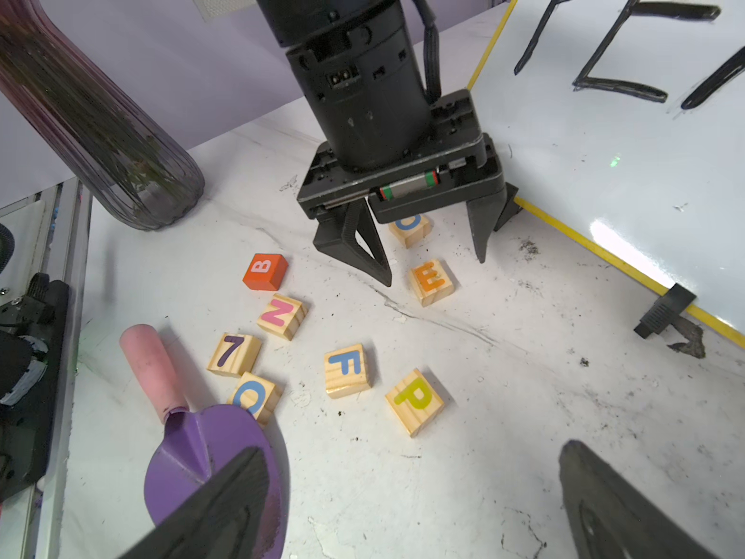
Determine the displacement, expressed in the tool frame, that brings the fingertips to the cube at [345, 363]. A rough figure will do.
left 0.05 m, down 0.07 m and forward 0.12 m
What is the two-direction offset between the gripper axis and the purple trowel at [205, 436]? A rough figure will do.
left 0.13 m and down 0.09 m
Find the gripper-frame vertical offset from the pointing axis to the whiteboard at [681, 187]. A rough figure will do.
up 0.04 m
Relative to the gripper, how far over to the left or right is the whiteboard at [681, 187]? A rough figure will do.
right 0.18 m
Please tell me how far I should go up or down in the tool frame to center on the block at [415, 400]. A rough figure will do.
down 0.08 m
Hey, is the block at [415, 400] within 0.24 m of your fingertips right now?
yes
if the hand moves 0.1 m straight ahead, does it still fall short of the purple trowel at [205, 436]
no
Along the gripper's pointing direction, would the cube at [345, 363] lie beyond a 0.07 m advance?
yes
